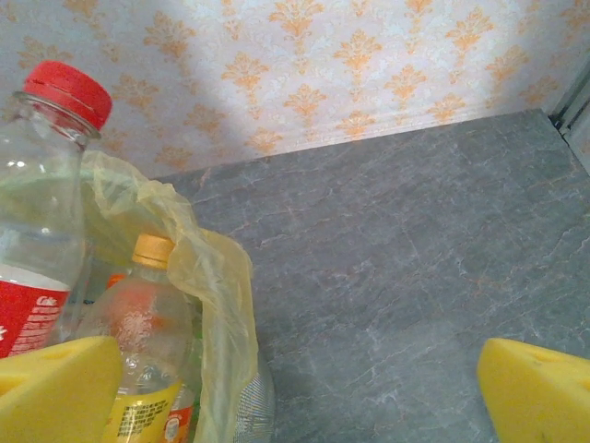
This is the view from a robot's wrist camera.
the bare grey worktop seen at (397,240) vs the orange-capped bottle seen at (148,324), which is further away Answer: the bare grey worktop
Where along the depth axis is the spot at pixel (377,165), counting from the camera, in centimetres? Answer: about 55.2 centimetres
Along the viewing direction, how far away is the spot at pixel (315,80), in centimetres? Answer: about 47.5 centimetres
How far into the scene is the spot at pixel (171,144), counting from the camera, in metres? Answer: about 0.535 metres
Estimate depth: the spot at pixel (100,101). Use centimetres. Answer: about 15.4 centimetres
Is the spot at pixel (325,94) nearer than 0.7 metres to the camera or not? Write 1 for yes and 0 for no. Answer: 1
